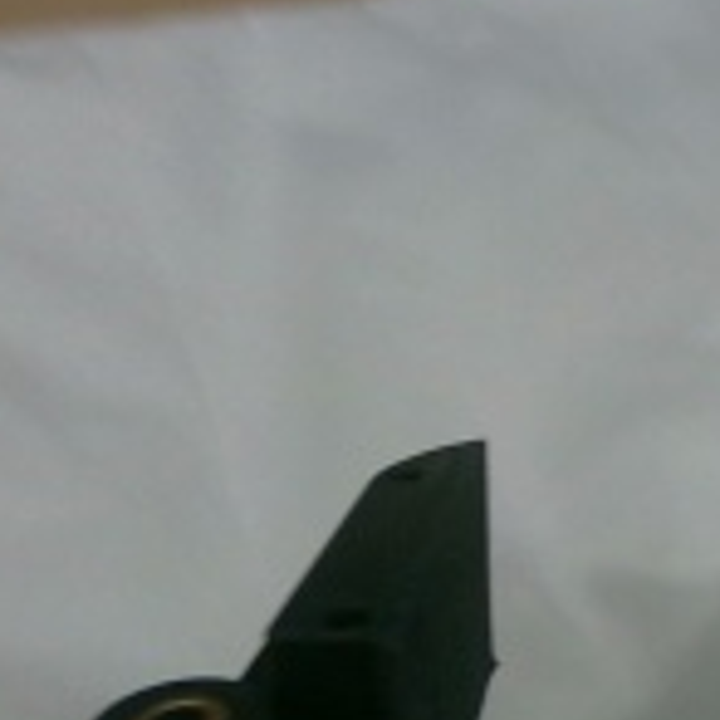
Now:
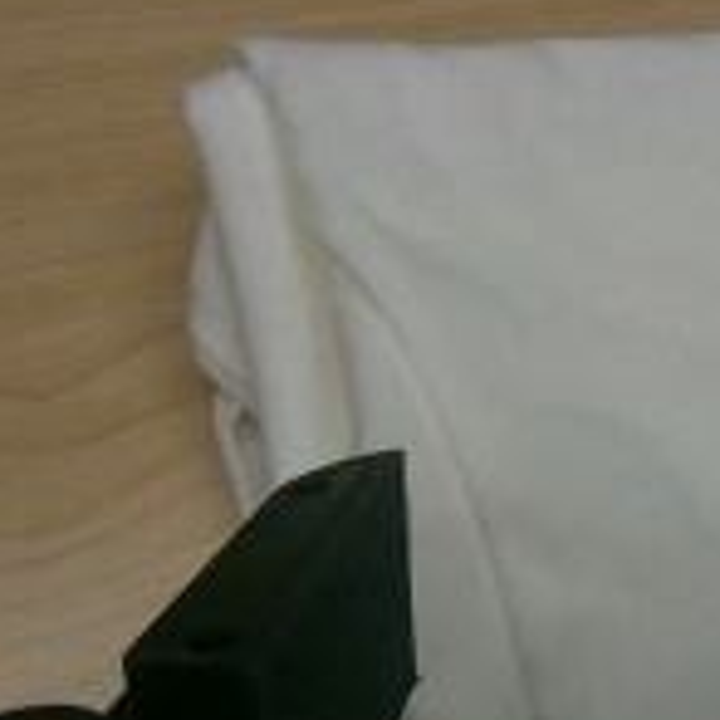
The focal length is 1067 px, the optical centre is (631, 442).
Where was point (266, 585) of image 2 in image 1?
on the gripper
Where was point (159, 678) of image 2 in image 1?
on the gripper
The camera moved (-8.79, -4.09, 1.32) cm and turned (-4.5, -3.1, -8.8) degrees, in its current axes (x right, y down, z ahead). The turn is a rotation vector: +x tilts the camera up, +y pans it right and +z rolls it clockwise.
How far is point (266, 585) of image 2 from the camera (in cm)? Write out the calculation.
Same point in image 1: it moves with the camera, so can't triangulate
Depth by eye ≈ 7.3 cm
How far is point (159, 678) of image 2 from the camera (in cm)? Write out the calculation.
Same point in image 1: it moves with the camera, so can't triangulate
Depth by eye ≈ 6.4 cm
